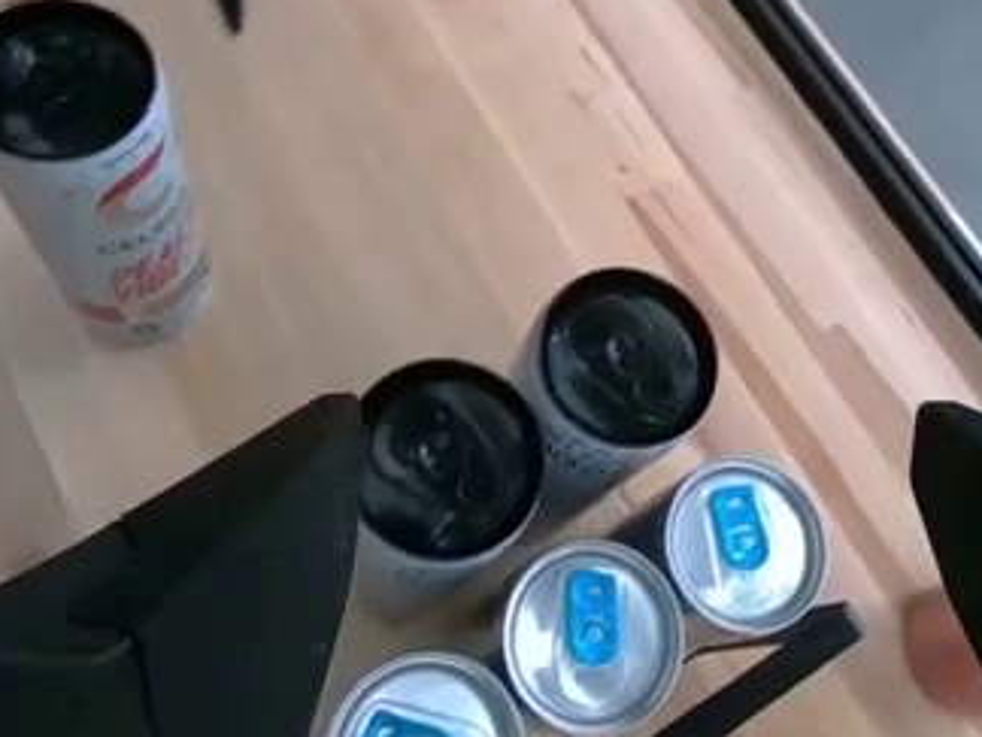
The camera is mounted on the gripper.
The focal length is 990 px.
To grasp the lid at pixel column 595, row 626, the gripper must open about 2.0 in.
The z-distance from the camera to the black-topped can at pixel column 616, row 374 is 11.2 in.
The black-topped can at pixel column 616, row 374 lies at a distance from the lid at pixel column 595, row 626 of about 2.8 in.
